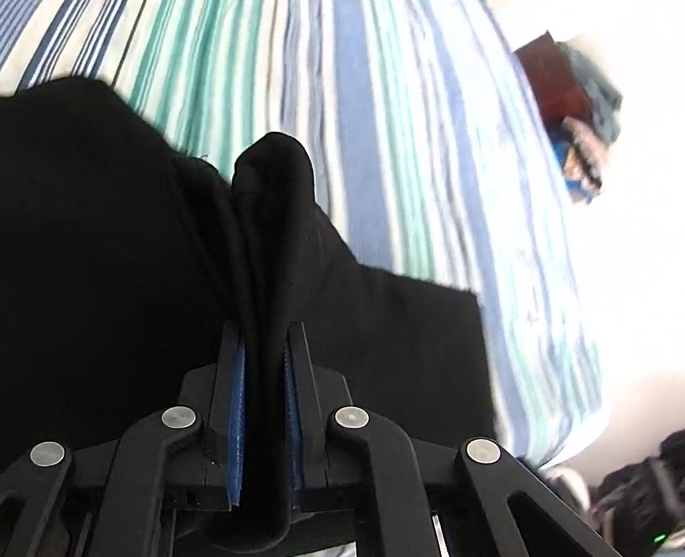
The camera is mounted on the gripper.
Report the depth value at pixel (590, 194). 188.7 centimeters
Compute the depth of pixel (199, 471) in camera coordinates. 6.5 centimeters
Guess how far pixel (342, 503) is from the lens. 7.0 centimeters
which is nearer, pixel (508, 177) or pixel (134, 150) pixel (134, 150)
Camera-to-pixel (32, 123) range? 16.2 centimeters
